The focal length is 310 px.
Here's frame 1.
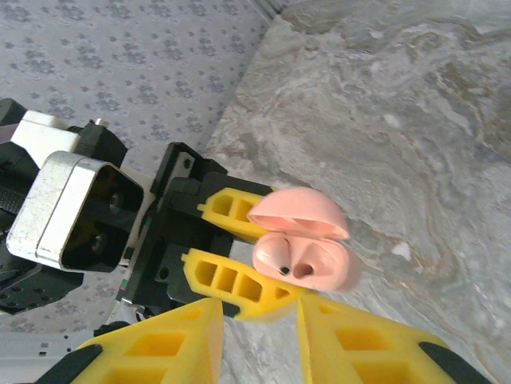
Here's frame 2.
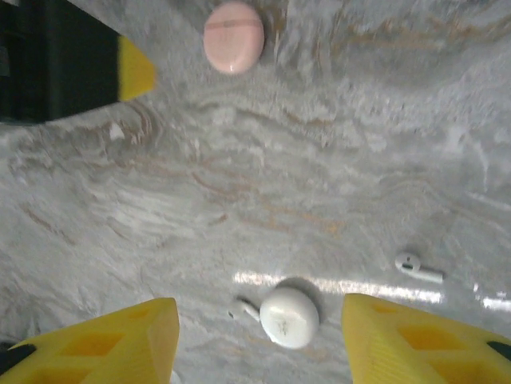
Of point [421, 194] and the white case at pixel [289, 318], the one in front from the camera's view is point [421, 194].
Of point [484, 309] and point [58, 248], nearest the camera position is point [484, 309].
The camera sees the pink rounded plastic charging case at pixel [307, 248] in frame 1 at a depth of 5.3 inches.
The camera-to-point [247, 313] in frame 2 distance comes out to 11.4 inches.
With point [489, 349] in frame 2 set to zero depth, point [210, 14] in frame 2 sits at 7.6 inches.
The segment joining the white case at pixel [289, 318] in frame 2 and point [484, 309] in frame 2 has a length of 5.3 inches.
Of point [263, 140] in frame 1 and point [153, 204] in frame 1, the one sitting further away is point [263, 140] in frame 1.
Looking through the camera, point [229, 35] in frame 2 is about 9.0 inches away.
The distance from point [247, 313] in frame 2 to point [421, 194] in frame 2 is 7.2 inches.
